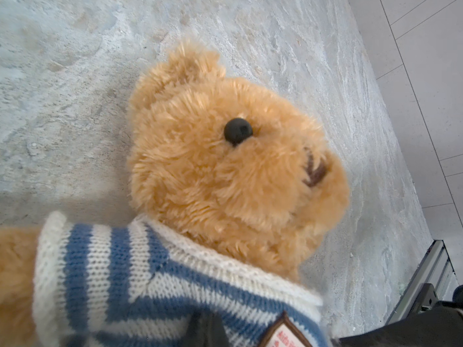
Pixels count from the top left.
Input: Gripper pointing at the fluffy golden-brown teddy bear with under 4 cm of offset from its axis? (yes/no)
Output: no
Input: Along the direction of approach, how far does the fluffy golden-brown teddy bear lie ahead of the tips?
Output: 2.2 cm
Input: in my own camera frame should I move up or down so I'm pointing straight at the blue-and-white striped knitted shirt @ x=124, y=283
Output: up
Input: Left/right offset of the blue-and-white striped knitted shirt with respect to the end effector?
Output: left: 2.9 cm
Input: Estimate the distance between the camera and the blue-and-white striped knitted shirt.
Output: 8.1 cm
